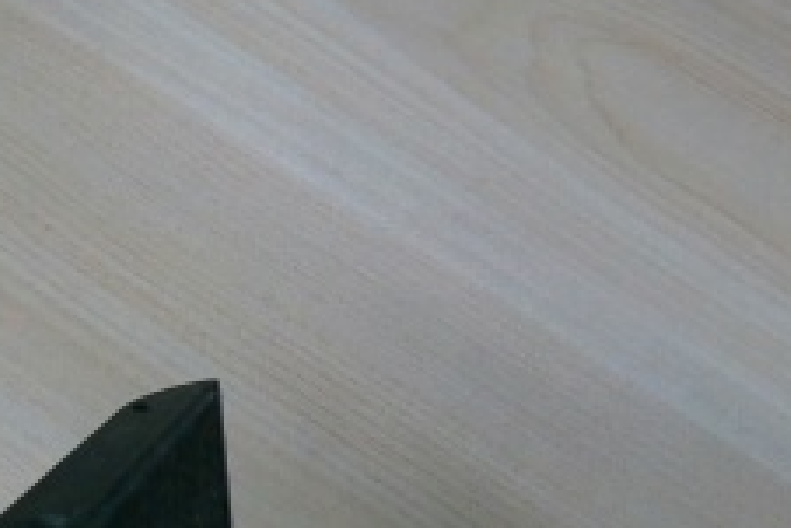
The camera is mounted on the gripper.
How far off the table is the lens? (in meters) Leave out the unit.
0.155
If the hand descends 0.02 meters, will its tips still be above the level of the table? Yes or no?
yes
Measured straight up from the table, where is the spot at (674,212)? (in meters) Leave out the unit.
0.000
